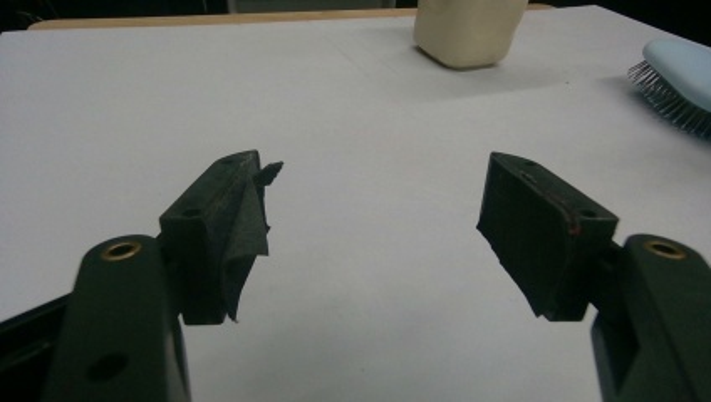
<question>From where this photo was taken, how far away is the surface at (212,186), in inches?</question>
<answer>roughly 3.5 inches</answer>
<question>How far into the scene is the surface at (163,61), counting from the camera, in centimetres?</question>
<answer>roughly 30.8 centimetres</answer>
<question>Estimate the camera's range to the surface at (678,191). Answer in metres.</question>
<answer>roughly 0.242 metres</answer>
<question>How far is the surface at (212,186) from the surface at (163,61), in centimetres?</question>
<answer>roughly 27.9 centimetres</answer>
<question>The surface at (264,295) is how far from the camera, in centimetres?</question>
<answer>roughly 15.4 centimetres</answer>
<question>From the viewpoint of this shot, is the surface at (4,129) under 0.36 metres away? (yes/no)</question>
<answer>yes</answer>
